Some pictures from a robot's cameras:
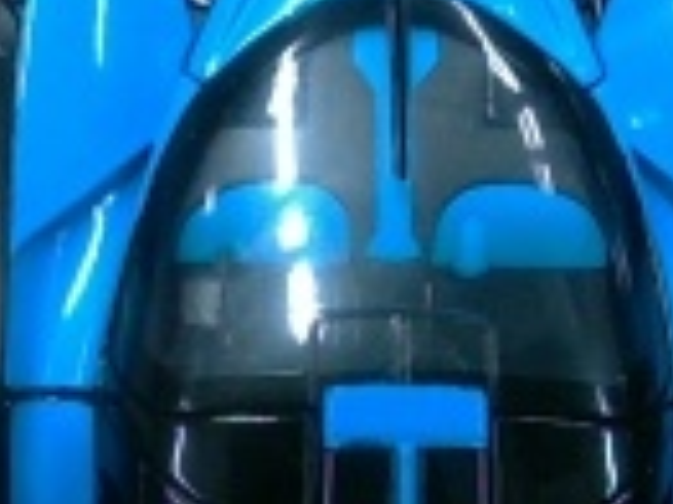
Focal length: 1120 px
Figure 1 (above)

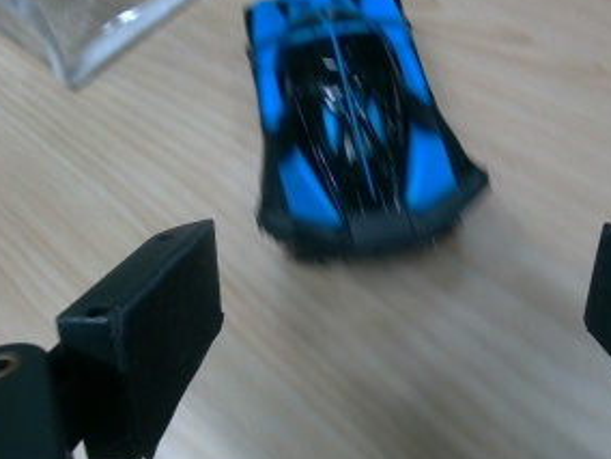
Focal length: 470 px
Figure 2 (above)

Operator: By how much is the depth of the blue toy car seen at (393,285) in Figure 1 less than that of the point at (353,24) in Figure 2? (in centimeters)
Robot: 10.1 centimetres
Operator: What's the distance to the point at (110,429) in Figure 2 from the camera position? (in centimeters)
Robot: ~6.8 centimetres
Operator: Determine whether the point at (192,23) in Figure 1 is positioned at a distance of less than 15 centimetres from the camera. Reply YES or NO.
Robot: YES
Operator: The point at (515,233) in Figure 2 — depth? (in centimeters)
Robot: ~15.6 centimetres
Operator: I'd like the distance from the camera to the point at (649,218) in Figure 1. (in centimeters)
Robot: ~8.0 centimetres
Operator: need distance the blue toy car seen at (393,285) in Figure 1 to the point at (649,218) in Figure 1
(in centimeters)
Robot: ~1.9 centimetres
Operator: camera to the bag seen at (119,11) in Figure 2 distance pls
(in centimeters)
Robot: ~25.2 centimetres
